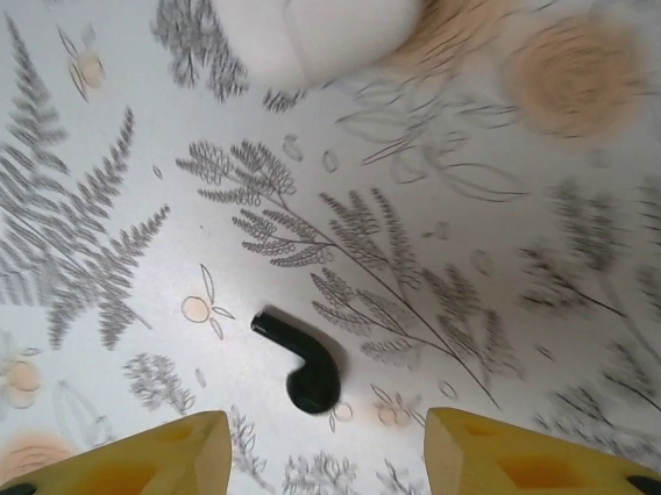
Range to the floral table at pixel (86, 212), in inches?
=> 5.2
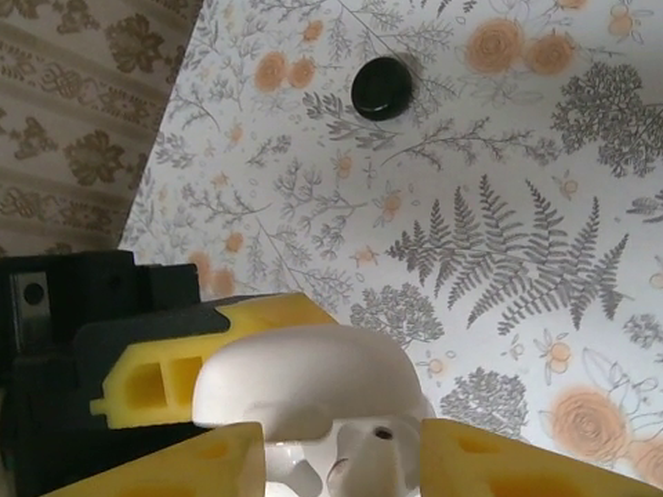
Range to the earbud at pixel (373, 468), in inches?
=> 3.6
